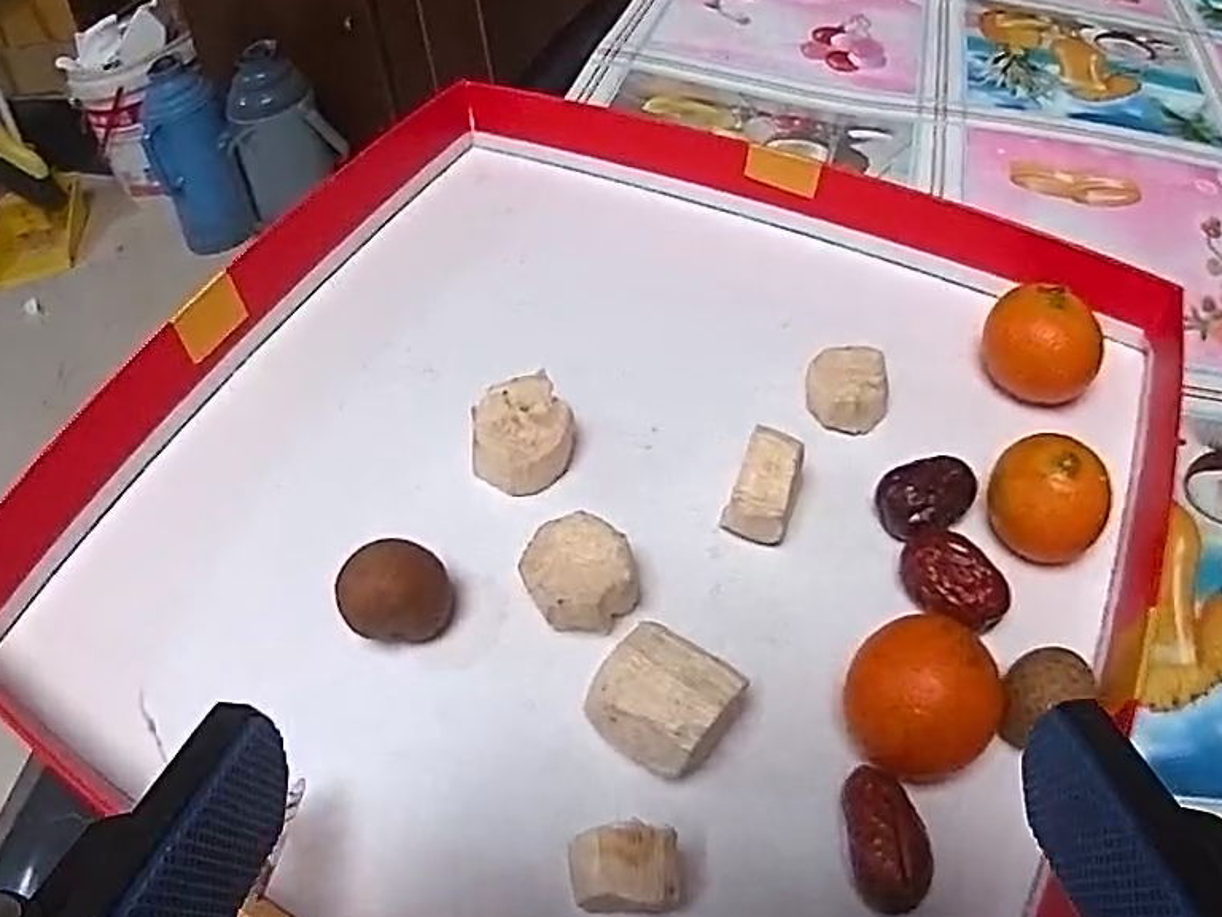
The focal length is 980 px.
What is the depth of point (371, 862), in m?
0.189
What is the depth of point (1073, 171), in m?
0.359
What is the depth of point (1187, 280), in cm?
31.5
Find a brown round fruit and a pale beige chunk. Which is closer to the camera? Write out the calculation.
Brown round fruit: at (396, 596), depth ≈ 21.1 cm
Pale beige chunk: at (661, 696), depth ≈ 19.1 cm
Comparison: 19.1 < 21.1
Closer: pale beige chunk
